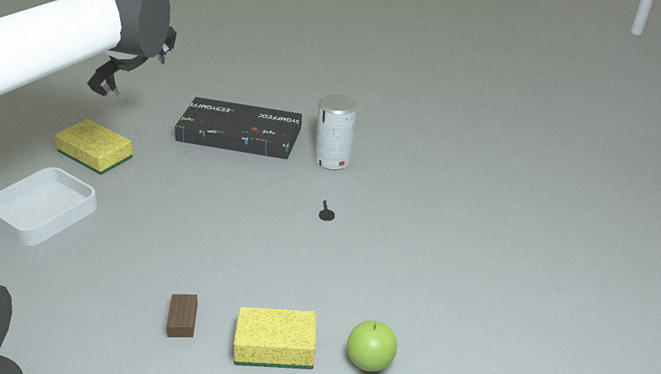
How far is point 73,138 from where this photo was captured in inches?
51.64

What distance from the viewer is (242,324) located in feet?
3.209

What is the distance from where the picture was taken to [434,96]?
5.259ft

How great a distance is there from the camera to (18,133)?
1.376 m

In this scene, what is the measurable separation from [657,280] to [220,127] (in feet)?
2.559

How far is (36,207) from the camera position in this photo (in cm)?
120.2

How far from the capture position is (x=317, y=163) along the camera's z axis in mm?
1357

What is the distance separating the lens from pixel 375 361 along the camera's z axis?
949mm

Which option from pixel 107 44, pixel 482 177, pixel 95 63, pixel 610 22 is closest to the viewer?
pixel 107 44

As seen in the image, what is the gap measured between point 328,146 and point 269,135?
0.120 metres

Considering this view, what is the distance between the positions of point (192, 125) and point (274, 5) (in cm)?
66.8

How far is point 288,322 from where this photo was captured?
98.6cm

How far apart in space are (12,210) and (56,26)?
0.518 meters

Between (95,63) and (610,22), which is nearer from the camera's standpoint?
(95,63)

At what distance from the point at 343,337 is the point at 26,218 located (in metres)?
0.538

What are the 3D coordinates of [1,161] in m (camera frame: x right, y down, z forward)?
(-0.568, -0.044, 1.302)

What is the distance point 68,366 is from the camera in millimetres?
954

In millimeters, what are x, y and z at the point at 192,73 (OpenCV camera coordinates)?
(-295, -242, 1609)

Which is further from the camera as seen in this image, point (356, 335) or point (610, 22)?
point (610, 22)

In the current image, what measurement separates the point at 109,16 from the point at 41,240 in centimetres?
44.7

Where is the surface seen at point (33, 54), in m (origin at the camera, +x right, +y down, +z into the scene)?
(-0.291, -0.129, 0.739)

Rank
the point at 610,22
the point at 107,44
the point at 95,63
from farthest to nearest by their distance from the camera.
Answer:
the point at 610,22 → the point at 95,63 → the point at 107,44

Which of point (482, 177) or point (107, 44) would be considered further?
point (482, 177)
